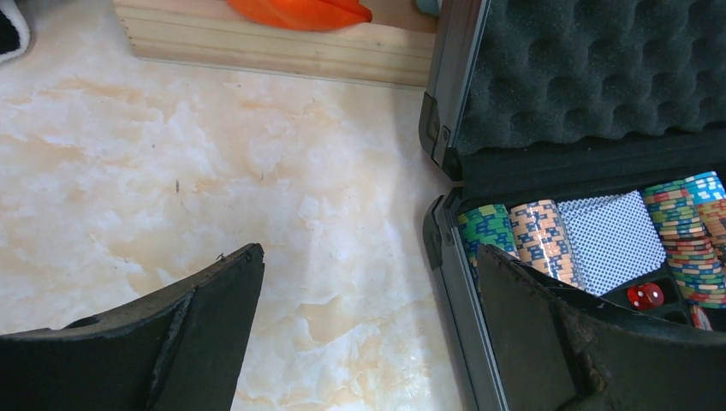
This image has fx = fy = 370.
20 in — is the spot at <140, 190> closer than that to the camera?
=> Yes
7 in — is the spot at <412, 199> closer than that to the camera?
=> No
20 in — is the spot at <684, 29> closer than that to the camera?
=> Yes
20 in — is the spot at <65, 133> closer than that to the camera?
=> Yes
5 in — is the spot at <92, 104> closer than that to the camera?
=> No
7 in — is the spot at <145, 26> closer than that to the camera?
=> No
